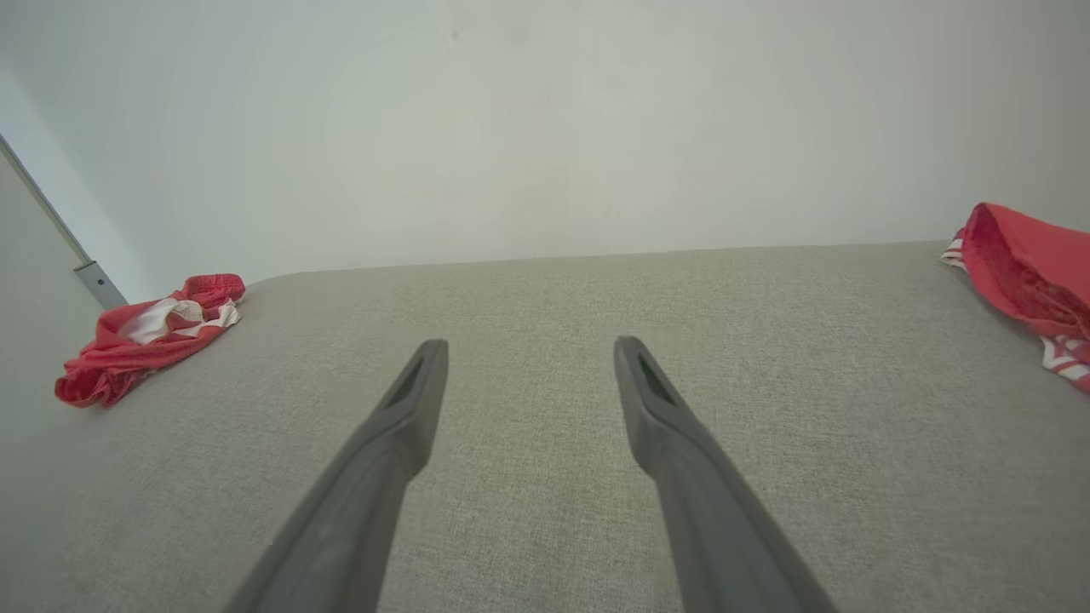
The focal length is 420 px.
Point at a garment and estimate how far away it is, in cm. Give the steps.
Pixel: (153, 333)
Endpoints: (128, 306), (166, 365)
Size in pixels = √((166 - 128)² + (365 - 306)²) = 70 px
Actual size ≈ 6.8 cm
Distance from the camera = focal length × actual size / size in pixels = 420 × 6.8 / 70 = 40.8 cm
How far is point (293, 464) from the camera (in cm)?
26.4
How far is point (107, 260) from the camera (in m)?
0.91
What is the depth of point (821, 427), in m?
0.21
